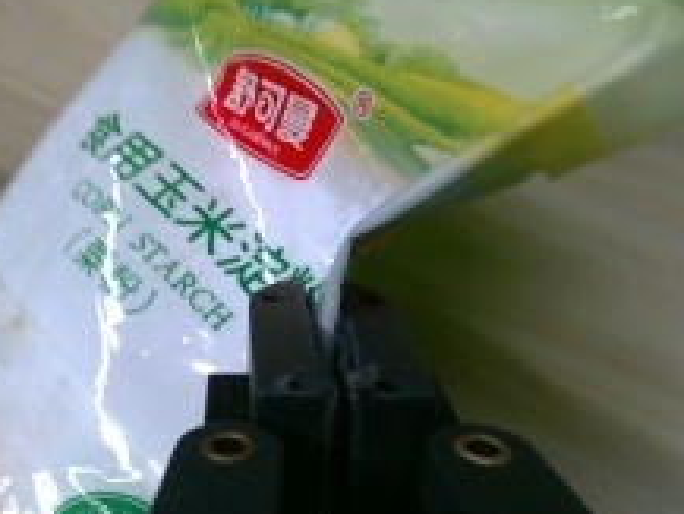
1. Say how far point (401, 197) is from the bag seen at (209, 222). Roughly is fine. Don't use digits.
forty-three millimetres
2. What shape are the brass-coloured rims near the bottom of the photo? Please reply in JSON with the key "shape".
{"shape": "round"}
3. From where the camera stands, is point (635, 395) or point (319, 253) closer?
point (319, 253)
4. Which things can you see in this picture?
Corn starch bag, black gripper jaws, pale surface
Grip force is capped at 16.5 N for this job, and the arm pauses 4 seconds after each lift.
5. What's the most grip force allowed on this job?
16.5 N
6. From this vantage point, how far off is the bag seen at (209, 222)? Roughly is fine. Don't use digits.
one hundred twenty-four millimetres
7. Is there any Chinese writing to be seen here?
Yes, there is.
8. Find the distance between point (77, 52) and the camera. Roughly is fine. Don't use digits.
two hundred sixty-seven millimetres
